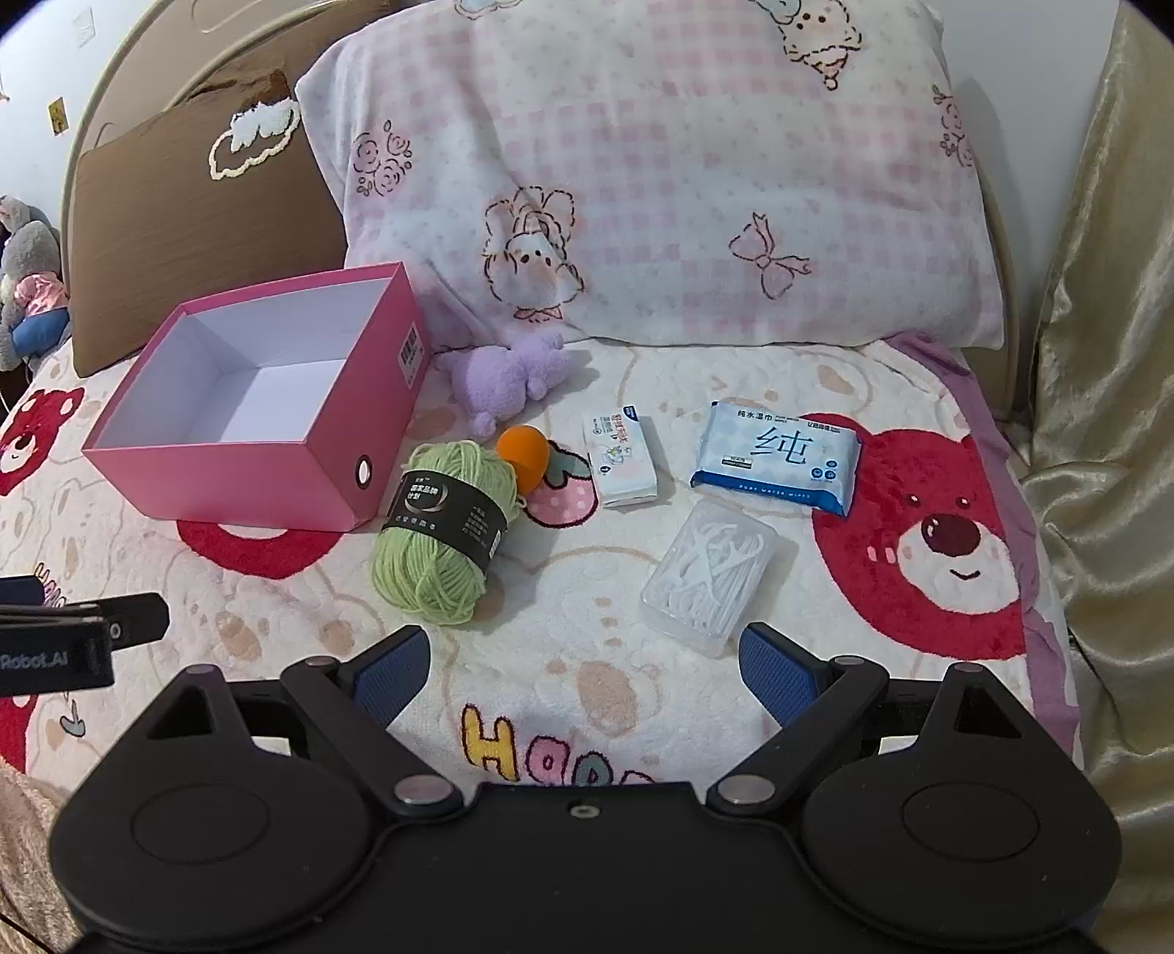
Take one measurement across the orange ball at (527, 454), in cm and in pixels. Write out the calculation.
True size ~ 4.7 cm
Edges: (512, 426), (542, 482)
Apparent size = sqrt((542 - 512)**2 + (482 - 426)**2) = 64 px
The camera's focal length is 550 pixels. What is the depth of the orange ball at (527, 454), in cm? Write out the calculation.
Distance from the camera = focal length * true size / apparent size = 550 * 4.7 / 64 = 40.4 cm
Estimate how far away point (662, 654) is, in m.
0.322
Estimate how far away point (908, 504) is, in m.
0.360
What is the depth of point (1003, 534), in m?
0.332
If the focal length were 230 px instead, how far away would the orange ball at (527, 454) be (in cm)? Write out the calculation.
Distance from the camera = focal length * true size / apparent size = 230 * 4.7 / 64 = 16.9 cm
